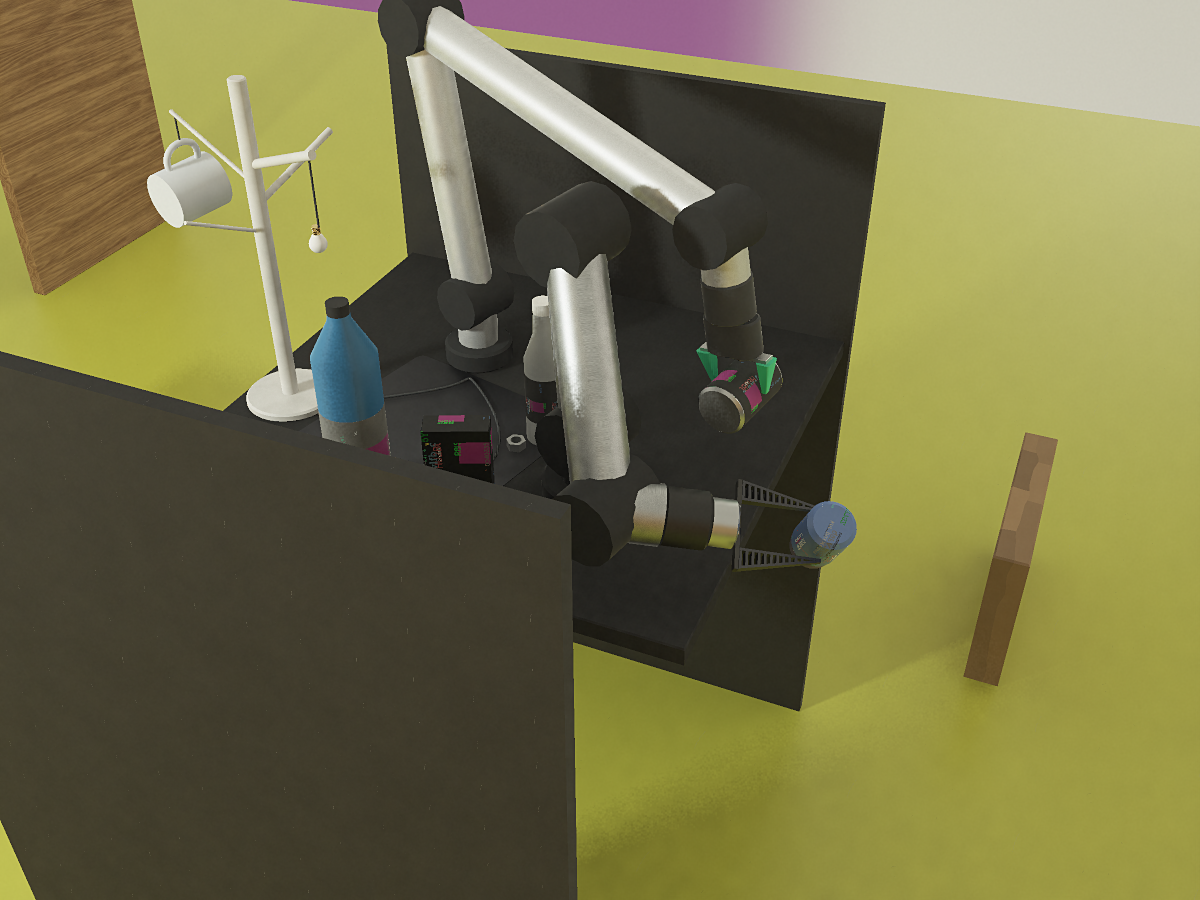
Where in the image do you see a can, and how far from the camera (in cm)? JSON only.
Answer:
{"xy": [735, 396], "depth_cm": 165.6}

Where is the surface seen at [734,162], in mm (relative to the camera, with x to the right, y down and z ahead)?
(217, -464, 2003)

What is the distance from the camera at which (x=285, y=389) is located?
1938mm

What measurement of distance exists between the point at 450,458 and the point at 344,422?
15.0 centimetres

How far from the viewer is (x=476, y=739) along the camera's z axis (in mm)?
1158

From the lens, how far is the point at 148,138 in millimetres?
4365

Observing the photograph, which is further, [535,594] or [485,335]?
[485,335]

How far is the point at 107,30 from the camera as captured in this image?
13.371 feet

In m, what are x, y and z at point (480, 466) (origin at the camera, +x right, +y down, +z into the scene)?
(-0.156, 0.022, 1.623)

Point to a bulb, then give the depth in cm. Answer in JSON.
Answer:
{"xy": [317, 240], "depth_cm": 170.3}

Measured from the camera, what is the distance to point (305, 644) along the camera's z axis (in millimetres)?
1184

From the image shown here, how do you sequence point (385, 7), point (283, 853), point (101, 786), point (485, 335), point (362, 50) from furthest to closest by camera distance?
point (362, 50), point (485, 335), point (385, 7), point (101, 786), point (283, 853)

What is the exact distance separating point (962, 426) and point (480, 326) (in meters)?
1.929

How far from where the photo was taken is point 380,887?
1.384 m

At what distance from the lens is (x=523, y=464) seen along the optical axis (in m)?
1.819

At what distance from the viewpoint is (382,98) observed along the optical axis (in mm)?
5567

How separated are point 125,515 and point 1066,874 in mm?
1881

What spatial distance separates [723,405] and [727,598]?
37.14 inches

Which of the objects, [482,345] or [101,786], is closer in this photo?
[101,786]
